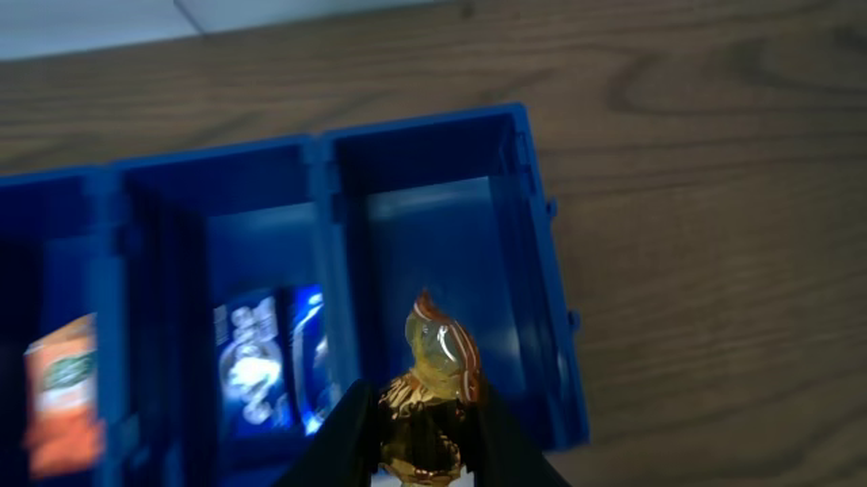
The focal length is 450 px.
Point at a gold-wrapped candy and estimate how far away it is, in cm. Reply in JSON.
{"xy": [426, 399], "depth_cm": 8.1}
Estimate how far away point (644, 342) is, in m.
0.276
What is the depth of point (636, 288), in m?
0.282
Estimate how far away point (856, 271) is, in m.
0.287
